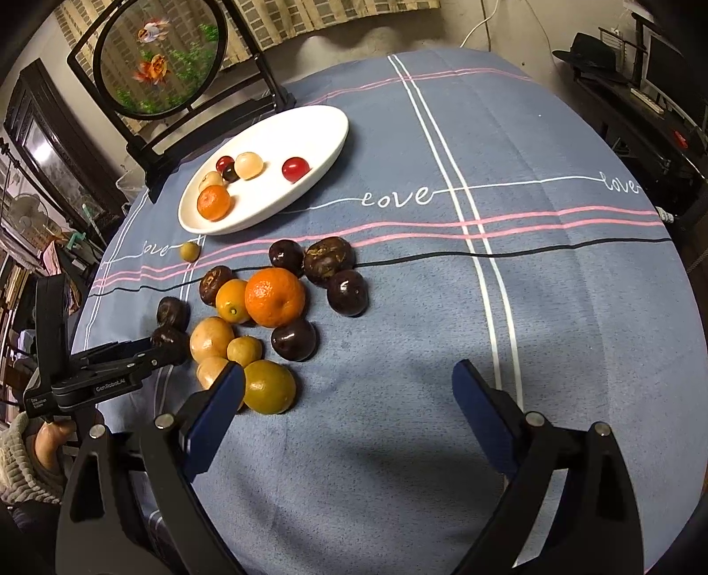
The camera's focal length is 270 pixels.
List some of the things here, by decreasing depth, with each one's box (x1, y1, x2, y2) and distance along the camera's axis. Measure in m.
1. red cherry: [216, 156, 235, 173], 0.343 m
2. white oval plate: [178, 105, 349, 235], 0.322 m
3. tan round fruit: [198, 171, 224, 192], 0.319 m
4. tan round fruit: [234, 152, 264, 180], 0.310 m
5. tan round fruit: [180, 242, 201, 263], 0.288 m
6. red cherry: [282, 157, 310, 183], 0.268 m
7. brown chestnut: [156, 296, 189, 332], 0.243 m
8. brown chestnut: [199, 265, 235, 307], 0.238 m
9. brown chestnut: [304, 237, 355, 288], 0.205 m
10. tan round fruit: [190, 317, 234, 363], 0.202 m
11. tan round fruit: [215, 279, 250, 324], 0.201 m
12. tan round fruit: [227, 336, 263, 368], 0.194 m
13. tan round fruit: [196, 356, 228, 390], 0.172 m
14. tan round fruit: [244, 360, 296, 415], 0.162 m

